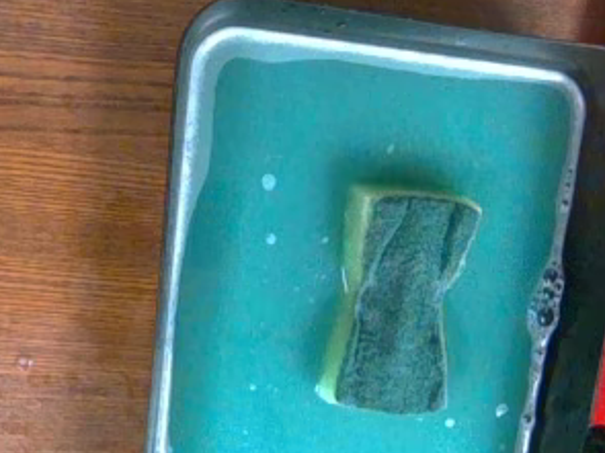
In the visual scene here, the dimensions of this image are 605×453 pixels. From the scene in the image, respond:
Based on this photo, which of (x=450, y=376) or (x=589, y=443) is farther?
(x=450, y=376)

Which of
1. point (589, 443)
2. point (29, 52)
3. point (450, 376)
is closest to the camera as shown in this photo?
point (589, 443)

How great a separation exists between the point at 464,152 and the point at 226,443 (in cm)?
16.5

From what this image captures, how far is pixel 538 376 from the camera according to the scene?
315 mm

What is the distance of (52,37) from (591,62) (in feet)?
0.717

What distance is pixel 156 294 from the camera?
11.22 inches

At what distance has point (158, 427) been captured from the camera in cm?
28.2

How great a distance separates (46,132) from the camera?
267mm

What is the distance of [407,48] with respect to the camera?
11.13 inches

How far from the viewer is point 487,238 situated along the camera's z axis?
1.004ft

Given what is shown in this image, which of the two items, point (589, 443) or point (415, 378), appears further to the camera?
point (415, 378)

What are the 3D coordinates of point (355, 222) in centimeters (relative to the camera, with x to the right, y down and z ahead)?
(2.2, -0.2, 28.2)

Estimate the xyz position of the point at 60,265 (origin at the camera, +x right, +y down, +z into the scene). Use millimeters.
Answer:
(-102, 16, 274)

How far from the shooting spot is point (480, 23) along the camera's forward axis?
0.997 ft

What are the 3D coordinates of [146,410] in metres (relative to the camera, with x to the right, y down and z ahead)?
(-0.069, 0.082, 0.290)

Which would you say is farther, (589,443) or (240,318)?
(240,318)

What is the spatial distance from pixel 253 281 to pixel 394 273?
0.196ft

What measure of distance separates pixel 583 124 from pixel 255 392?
0.610 feet

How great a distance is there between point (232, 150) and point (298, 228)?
43mm

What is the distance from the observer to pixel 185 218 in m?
0.274

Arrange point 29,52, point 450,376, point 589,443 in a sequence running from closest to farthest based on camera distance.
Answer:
point 589,443 < point 29,52 < point 450,376

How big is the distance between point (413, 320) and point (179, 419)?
10.9cm

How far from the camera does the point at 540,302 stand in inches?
12.24
